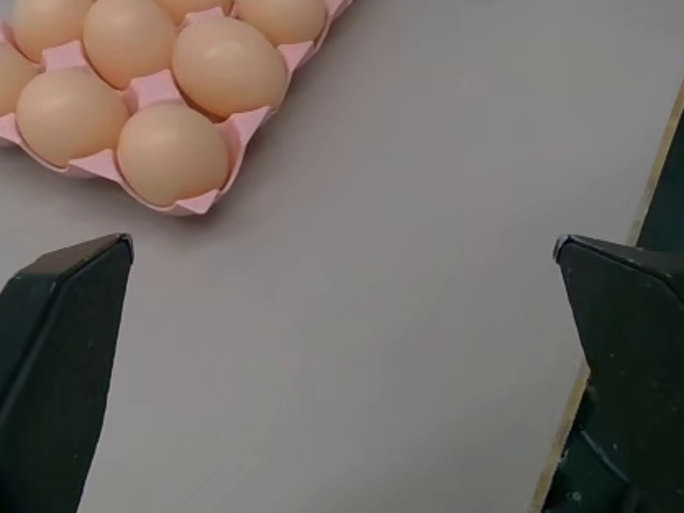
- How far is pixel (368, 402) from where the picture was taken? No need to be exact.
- About 22 cm
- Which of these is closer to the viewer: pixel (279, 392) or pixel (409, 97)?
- Pixel (279, 392)
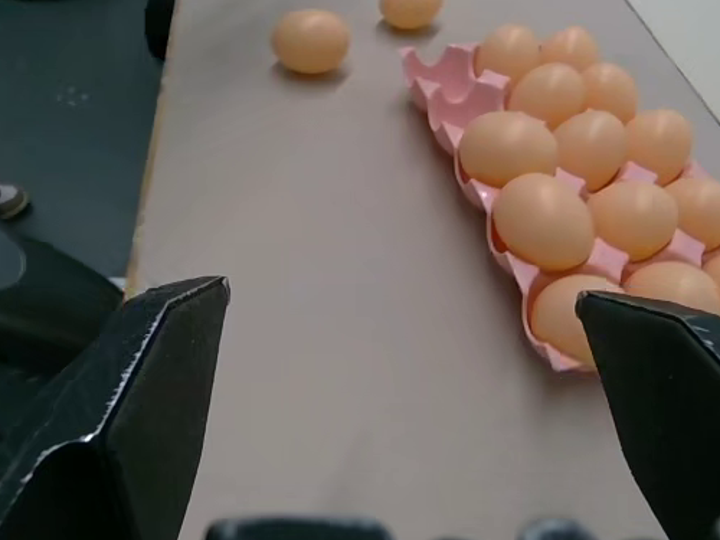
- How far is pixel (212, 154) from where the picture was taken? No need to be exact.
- About 31 cm
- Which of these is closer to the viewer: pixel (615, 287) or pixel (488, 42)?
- Pixel (615, 287)
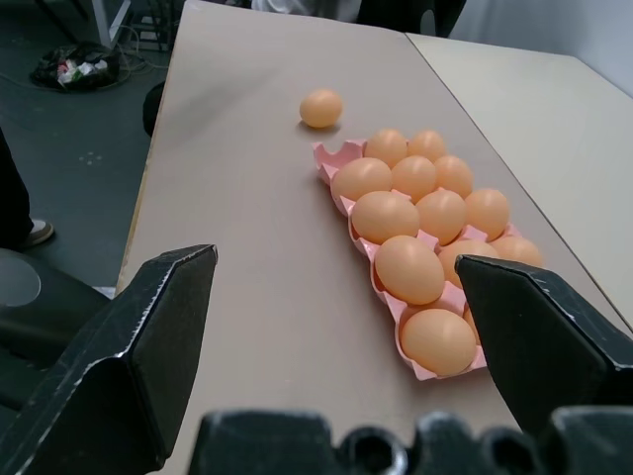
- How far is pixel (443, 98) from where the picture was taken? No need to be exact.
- About 55 cm
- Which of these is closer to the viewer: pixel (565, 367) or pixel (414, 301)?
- Pixel (565, 367)
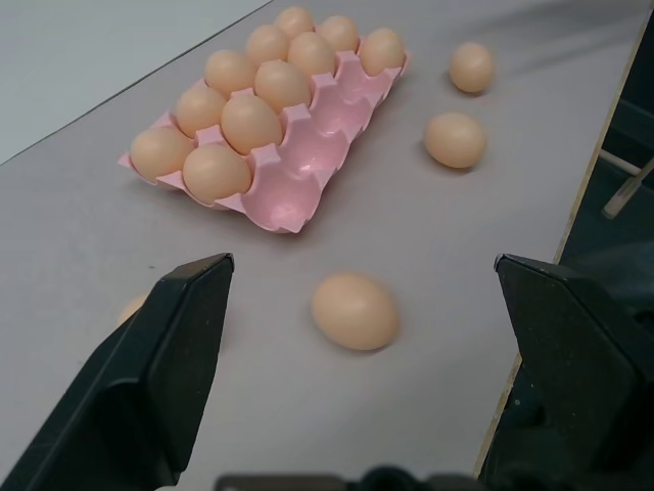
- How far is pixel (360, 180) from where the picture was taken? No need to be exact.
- About 29 cm
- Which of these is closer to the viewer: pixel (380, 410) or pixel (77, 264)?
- Pixel (380, 410)
